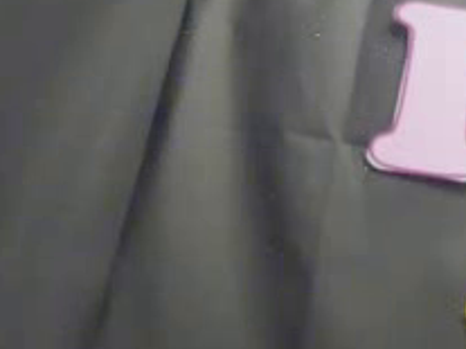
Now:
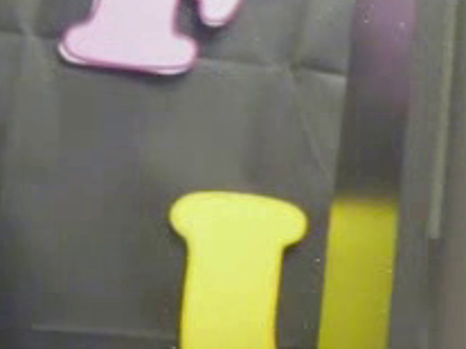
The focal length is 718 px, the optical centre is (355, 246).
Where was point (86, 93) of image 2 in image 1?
[392, 197]
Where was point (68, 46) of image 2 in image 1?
[375, 153]
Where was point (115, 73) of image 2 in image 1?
[418, 179]
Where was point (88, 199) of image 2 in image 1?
[393, 291]
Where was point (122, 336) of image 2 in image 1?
out of view
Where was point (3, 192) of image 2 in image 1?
[318, 281]
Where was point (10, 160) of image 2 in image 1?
[325, 254]
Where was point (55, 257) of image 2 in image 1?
[363, 341]
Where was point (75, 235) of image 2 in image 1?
[382, 322]
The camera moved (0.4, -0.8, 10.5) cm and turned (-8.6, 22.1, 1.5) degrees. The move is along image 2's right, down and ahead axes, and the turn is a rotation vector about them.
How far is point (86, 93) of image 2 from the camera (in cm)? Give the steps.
Same point in image 1: (392, 197)
Lens distortion: too large to triangulate
Depth ≈ 85.5 cm
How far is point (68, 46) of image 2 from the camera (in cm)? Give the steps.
Same point in image 1: (375, 153)
Lens distortion: too large to triangulate
Depth ≈ 85.0 cm
